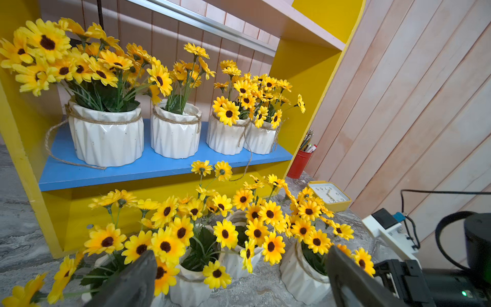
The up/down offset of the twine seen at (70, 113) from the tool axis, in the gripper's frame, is 3.4 cm up.
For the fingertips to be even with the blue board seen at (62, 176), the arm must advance 12.5 cm.
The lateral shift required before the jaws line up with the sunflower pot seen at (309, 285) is 11.8 cm to the right.
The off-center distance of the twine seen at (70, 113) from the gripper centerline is 22.7 cm to the left.
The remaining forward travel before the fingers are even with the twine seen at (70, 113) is 16.7 cm.
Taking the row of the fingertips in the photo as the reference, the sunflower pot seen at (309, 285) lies below it.
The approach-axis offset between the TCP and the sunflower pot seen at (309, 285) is 10.9 cm.
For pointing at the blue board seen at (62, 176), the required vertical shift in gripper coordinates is down.
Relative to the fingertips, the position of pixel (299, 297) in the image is lower.
